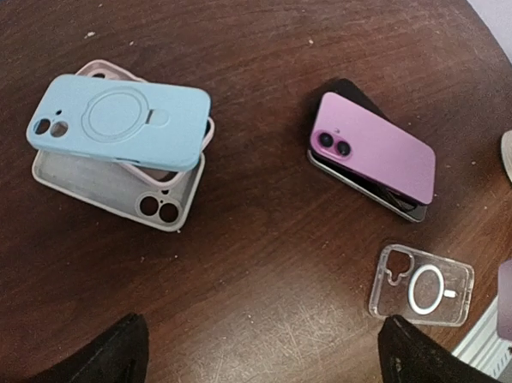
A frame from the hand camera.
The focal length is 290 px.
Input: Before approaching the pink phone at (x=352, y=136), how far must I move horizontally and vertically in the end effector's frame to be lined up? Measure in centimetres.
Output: Go 8.1 centimetres right and 2.3 centimetres up.
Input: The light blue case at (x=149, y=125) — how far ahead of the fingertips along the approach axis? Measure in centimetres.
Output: Looks like 14.2 centimetres.
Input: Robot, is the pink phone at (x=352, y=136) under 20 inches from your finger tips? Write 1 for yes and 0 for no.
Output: 1
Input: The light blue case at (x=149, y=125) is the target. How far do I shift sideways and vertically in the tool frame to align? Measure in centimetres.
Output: You'd move 8.8 centimetres left and 4.4 centimetres up.
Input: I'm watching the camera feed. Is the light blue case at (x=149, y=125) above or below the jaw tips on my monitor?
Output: In the picture, the light blue case at (x=149, y=125) is above the jaw tips.
